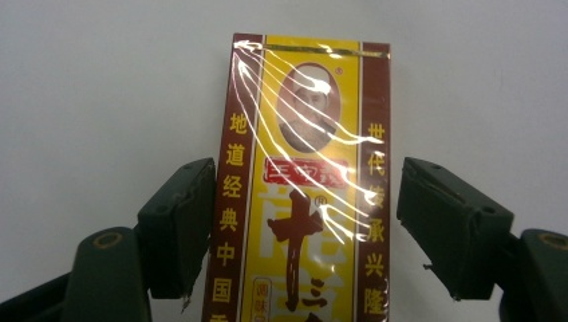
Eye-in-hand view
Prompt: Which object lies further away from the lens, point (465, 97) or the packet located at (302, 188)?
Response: point (465, 97)

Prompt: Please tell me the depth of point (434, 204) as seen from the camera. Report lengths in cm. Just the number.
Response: 7.6

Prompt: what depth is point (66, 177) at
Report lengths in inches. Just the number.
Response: 5.0

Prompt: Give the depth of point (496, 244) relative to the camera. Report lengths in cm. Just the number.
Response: 6.4

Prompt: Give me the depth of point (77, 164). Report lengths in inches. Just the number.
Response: 5.0

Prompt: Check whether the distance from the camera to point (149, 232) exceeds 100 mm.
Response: No.

